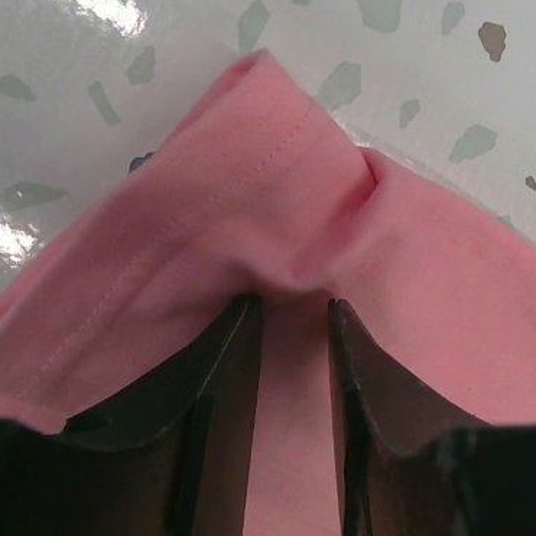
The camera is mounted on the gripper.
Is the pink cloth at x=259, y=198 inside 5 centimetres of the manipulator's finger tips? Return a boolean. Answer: True
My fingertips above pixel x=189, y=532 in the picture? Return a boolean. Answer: True
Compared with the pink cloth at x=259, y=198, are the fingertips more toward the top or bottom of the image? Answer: Bottom
